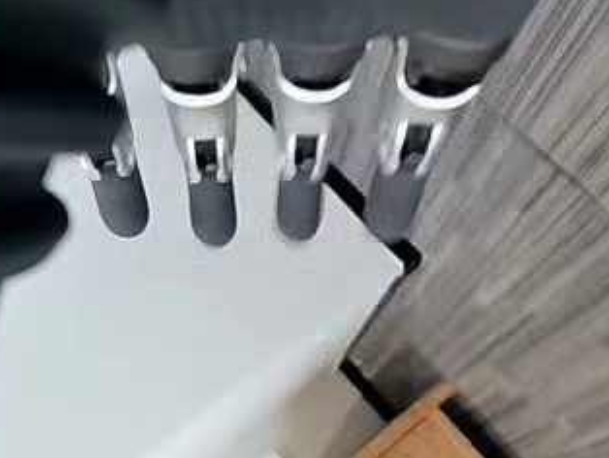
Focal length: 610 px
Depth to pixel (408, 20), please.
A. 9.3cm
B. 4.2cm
A.
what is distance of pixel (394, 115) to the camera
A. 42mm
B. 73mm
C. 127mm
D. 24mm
C.
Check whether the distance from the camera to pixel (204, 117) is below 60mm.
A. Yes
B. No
B.
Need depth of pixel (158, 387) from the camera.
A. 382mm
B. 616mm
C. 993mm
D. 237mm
C.
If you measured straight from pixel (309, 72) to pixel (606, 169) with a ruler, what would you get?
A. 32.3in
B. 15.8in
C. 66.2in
A.
